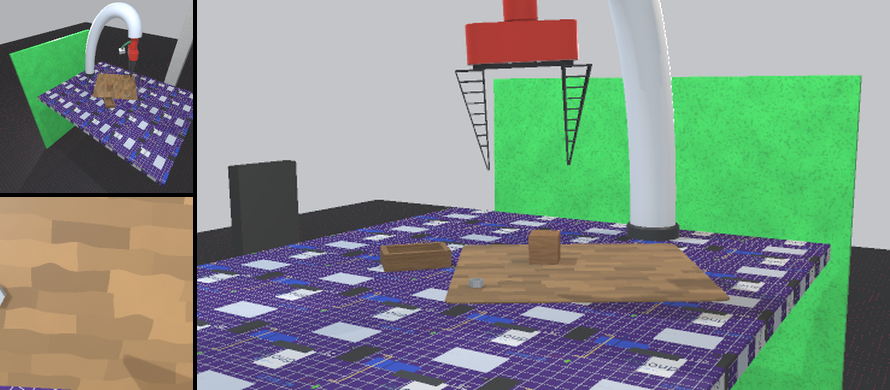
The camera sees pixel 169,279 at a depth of thirty centimetres.
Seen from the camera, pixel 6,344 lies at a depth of thirty-one centimetres.
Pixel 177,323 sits thirty-one centimetres from the camera.
